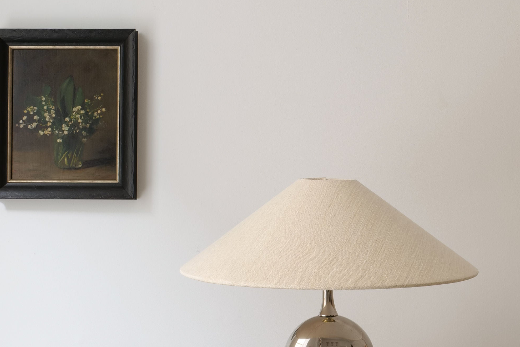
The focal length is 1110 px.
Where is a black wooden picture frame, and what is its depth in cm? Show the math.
Location: (11, 114)
Edges: (57, 198), (64, 28)
Apparent size = √((64 − 57)² + (198 − 28)²) = 170 px
Actual size ≈ 34.8 cm
Depth = focal length × actual size ÷ apparent size = 1110 × 34.8 ÷ 170 = 227.2 cm
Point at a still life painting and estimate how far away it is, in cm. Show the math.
Location: (65, 113)
Edges: (61, 195), (67, 31)
Apparent size = √((67 − 61)² + (195 − 31)²) = 164 px
Actual size ≈ 33.6 cm
Depth = focal length × actual size ÷ apparent size = 1110 × 33.6 ÷ 164 = 227.4 cm
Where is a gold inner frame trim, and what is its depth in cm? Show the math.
Location: (11, 109)
Edges: (55, 43), (59, 181)
Apparent size = √((59 − 55)² + (181 − 43)²) = 138 px
Actual size ≈ 28.2 cm
Depth = focal length × actual size ÷ apparent size = 1110 × 28.2 ÷ 138 = 226.8 cm
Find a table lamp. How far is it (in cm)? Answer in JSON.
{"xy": [328, 340], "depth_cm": 188.6}
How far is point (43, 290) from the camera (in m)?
2.292
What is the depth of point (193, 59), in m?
2.289
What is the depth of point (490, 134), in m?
2.264
